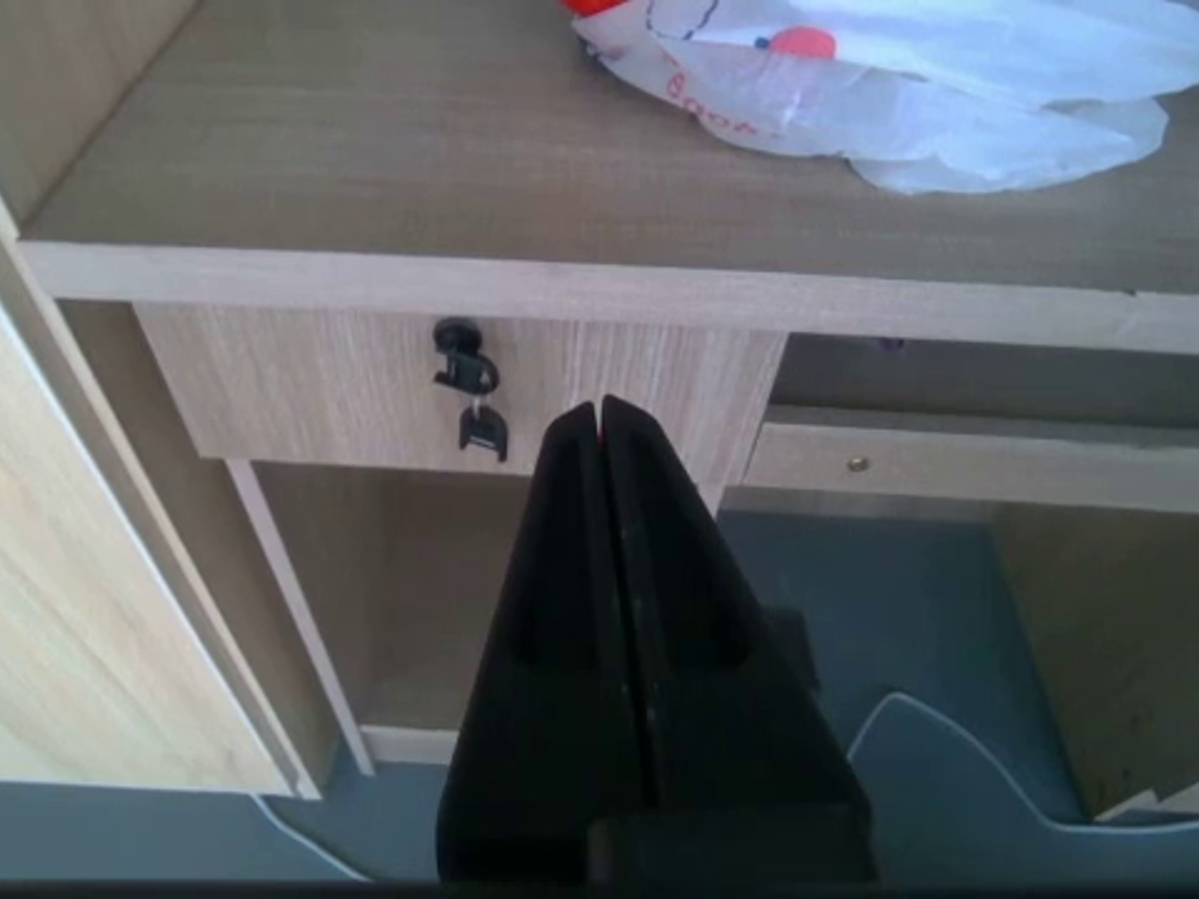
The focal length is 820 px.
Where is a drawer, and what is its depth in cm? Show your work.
Pixel: (303, 385)
Opposite edges: (167, 380), (764, 408)
Size in pixels = sqrt((764 - 167)**2 + (408 - 380)**2) = 598 px
Physical size ~ 29.1 cm
Distance = focal length * physical size / size in pixels = 820 * 29.1 / 598 = 39.9 cm
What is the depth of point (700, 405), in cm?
39.5
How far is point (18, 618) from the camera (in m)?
0.53
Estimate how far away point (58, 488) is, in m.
0.43
